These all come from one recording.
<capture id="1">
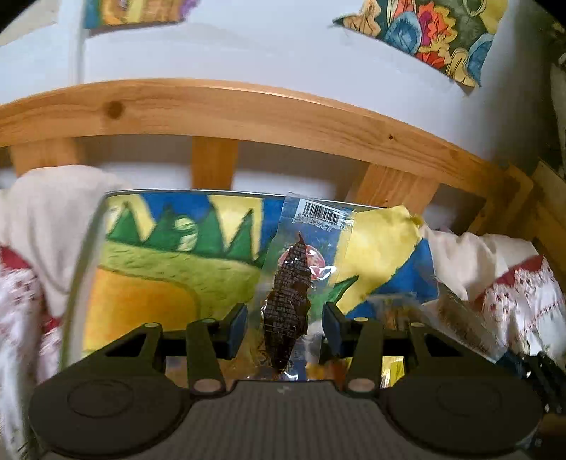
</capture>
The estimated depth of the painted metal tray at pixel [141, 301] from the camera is 216 mm.
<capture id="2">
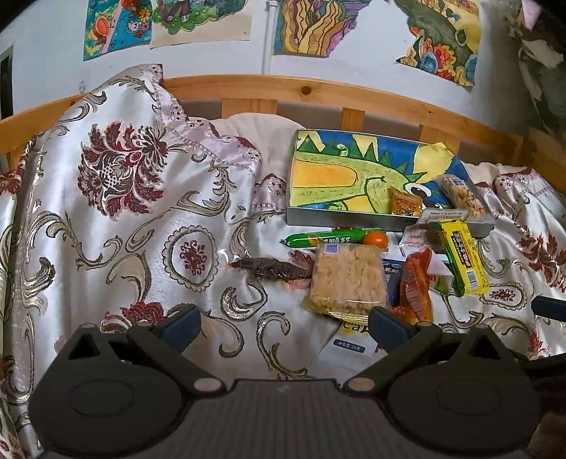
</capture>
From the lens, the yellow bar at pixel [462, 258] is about 276 mm away.
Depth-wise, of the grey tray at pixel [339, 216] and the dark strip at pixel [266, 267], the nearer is the dark strip.
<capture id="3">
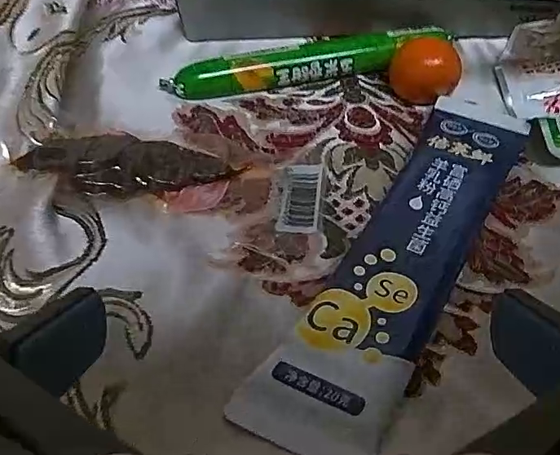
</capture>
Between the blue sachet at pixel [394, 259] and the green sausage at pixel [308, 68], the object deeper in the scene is the green sausage.
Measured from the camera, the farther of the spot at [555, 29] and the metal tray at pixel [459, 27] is the metal tray at pixel [459, 27].
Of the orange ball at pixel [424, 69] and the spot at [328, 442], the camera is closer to the spot at [328, 442].
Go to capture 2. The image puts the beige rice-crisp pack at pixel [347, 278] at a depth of 252 mm.
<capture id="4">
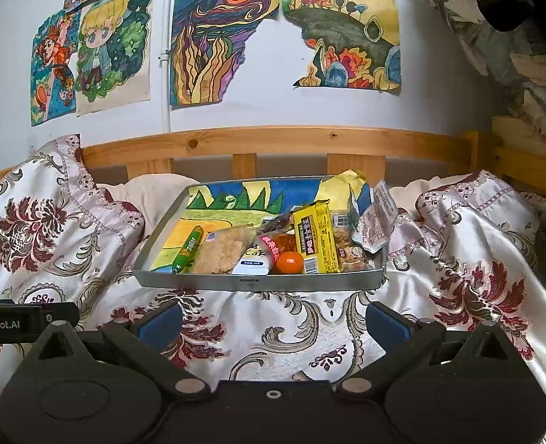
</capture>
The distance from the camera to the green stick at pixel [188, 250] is 402 mm.
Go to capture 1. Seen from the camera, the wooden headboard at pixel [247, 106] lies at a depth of 212 mm.
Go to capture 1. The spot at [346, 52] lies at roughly 237 mm from the camera.
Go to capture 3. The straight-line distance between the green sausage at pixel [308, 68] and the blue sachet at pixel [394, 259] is 114 mm.
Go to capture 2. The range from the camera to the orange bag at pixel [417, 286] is 235 mm.
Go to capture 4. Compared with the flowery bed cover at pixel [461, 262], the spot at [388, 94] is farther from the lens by 257 mm.
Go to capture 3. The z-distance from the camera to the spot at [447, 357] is 188 mm.
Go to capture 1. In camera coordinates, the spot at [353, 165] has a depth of 282 mm.
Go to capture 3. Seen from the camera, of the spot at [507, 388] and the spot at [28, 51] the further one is the spot at [28, 51].
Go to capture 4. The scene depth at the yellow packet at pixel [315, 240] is 355 mm.
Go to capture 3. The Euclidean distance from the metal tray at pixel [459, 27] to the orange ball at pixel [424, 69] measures 53 mm.
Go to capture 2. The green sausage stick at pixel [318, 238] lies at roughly 332 mm from the camera.
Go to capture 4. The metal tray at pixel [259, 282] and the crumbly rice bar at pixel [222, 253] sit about 80 mm from each other.
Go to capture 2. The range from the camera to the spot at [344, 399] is 54 mm.
